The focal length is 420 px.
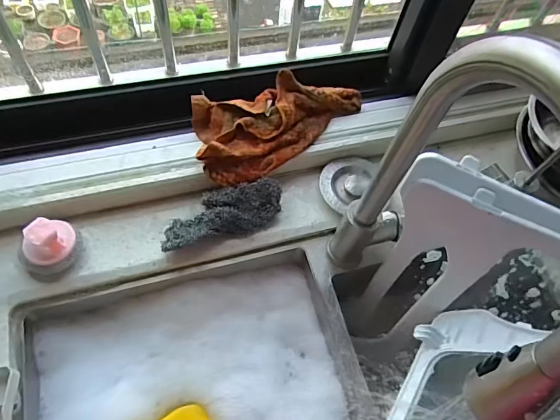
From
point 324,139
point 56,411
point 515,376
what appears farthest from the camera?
point 324,139

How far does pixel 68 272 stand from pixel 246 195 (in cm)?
24.6

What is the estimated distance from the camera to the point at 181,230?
558 millimetres

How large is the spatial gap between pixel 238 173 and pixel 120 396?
324mm

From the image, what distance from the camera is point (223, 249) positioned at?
57.4 cm

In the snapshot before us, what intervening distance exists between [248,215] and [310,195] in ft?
0.343

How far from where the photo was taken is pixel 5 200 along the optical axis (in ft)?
1.744

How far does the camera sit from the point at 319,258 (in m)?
0.590

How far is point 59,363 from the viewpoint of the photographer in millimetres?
536

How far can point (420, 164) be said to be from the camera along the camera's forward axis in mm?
433

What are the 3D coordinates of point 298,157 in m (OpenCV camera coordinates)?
(0.027, -0.076, 0.617)

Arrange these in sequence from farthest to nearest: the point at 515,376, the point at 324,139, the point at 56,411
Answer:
1. the point at 324,139
2. the point at 56,411
3. the point at 515,376

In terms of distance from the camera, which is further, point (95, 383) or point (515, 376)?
point (95, 383)

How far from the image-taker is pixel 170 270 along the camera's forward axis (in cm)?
56.6

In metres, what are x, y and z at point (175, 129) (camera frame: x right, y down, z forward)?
(-0.195, -0.150, 0.786)

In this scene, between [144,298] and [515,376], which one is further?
[144,298]

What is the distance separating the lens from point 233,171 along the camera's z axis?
1.911 ft

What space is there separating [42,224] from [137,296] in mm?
152

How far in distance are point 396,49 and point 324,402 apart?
525 millimetres

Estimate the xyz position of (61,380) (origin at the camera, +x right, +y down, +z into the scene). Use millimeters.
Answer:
(-273, 212, 528)

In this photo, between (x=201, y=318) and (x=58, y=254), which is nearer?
(x=58, y=254)

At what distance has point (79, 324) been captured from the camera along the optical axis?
22.05 inches

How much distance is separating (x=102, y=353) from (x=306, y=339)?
27.4cm
